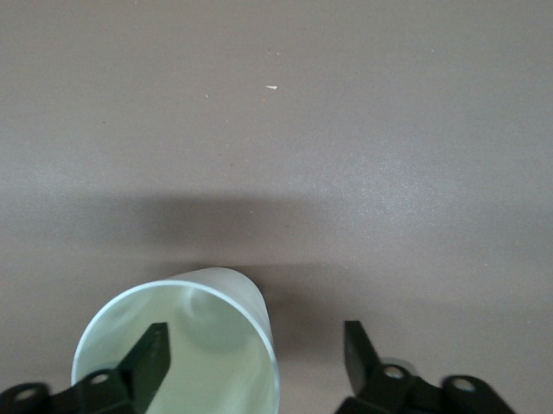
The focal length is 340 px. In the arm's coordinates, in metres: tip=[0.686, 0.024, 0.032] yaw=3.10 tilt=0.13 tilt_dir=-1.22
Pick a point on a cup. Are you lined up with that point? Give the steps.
Cup: at (223, 371)
Spot straight below the gripper: (261, 313)
Error right in the picture ≈ -0.021 m
Error up in the picture ≈ -0.031 m
Picture right, in the arm's axes = (cos(yaw), sin(yaw)) = (cos(3.10), sin(3.10)) = (-0.999, 0.042)
Picture up, in the arm's axes = (-sin(yaw), cos(yaw)) = (-0.042, -0.999)
Move = error right × picture right + error up × picture up = -0.021 × (-0.999, 0.042) + (-0.031) × (-0.042, -0.999) = (0.022, 0.030) m
Goal = tip + move = (0.686, 0.024) + (0.022, 0.030) = (0.708, 0.054) m
Length of the move = √(0.022² + 0.030²) = 0.037 m
Lined up (within 0.02 m)? 0.037 ≥ 0.02, so no
